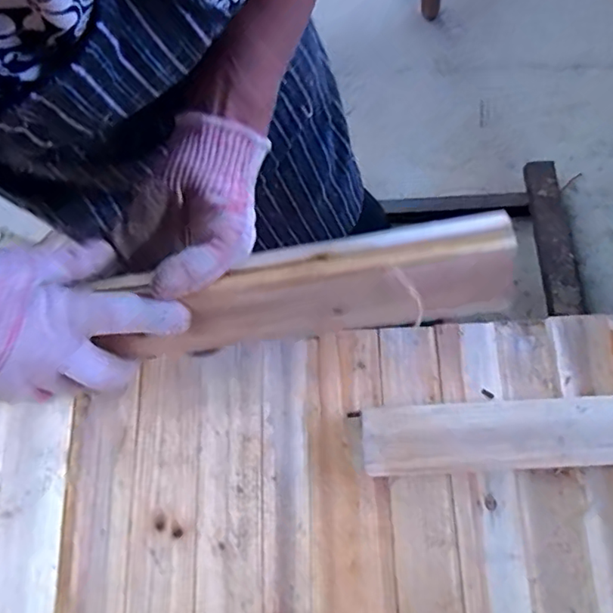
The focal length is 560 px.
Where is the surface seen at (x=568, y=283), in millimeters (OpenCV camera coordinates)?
(546, -49, 1137)

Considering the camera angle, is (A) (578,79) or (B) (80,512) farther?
(A) (578,79)

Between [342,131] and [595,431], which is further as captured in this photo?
[342,131]

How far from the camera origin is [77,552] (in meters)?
0.463

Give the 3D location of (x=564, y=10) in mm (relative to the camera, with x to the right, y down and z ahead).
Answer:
(683, -784, 1399)

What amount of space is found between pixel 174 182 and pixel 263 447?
232 mm

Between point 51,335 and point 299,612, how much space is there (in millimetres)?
282

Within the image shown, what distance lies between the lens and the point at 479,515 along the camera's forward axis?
456mm

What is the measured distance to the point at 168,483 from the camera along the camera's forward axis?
1.545ft

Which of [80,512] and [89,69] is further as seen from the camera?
[80,512]

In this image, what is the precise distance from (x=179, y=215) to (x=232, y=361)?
0.505 feet

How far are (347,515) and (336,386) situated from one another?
0.104 m

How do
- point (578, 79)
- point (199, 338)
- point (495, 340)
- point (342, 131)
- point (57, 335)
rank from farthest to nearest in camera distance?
point (578, 79) > point (342, 131) > point (495, 340) > point (199, 338) > point (57, 335)

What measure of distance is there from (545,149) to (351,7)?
2.035ft

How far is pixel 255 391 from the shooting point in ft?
1.594

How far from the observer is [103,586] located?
45.5 cm

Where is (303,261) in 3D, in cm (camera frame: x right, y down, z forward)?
(-0.2, -3.1, 37.7)

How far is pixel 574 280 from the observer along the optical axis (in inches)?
44.74

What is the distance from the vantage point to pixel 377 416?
17.91 inches

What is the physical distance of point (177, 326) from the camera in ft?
1.209

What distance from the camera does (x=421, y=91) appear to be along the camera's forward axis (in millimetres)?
1393

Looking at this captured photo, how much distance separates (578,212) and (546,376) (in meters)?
0.954

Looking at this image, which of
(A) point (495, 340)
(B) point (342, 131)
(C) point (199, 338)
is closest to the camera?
(C) point (199, 338)
